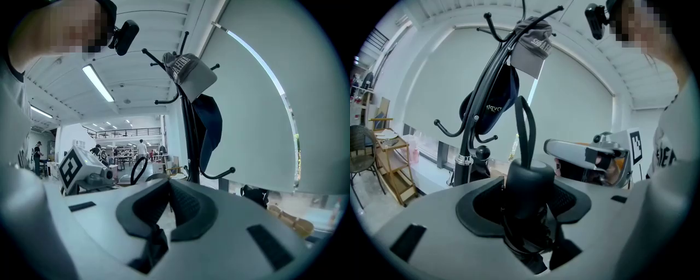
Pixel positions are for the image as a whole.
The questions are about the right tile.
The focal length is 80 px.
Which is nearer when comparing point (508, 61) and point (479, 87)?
point (479, 87)

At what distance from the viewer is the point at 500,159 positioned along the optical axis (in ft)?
2.697

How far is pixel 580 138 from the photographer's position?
1036mm

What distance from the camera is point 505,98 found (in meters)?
0.255

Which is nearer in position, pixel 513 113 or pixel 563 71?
pixel 513 113

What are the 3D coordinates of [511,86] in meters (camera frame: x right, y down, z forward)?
(-0.041, -0.158, 0.226)

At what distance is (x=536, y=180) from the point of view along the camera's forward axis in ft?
0.251

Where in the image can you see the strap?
(525,128)

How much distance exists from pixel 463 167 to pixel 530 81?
3.268 ft

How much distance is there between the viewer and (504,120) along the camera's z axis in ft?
2.623

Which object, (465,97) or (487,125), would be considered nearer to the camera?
(487,125)

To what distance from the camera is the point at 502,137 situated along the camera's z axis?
31.84 inches

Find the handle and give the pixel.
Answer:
(525,155)

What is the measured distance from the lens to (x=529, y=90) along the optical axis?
0.831 metres

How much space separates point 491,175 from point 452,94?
0.951m

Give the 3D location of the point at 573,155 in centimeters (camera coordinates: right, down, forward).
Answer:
(6.9, 2.5, 10.5)

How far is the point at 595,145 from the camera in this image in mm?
143

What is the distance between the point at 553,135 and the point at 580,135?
467 millimetres

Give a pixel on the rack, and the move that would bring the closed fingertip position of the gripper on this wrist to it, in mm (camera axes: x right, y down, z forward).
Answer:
(476,114), offset (-128, -112, 77)

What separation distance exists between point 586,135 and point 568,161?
1.287 meters
